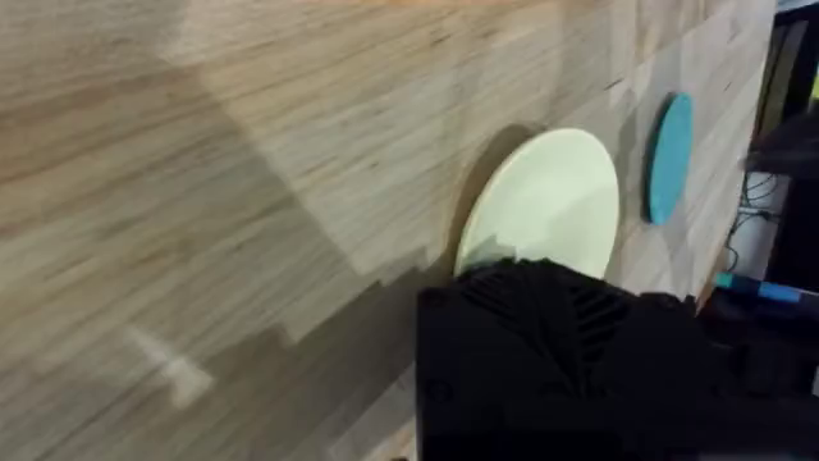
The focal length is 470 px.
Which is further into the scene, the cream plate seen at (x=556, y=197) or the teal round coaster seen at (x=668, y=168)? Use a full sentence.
Ranking the cream plate seen at (x=556, y=197) and the teal round coaster seen at (x=668, y=168) by depth, the farther comes out as the teal round coaster.
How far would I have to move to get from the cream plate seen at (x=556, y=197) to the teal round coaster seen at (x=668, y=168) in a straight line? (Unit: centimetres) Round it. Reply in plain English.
Straight-line distance, the cream plate seen at (x=556, y=197) to the teal round coaster seen at (x=668, y=168): 28 cm.
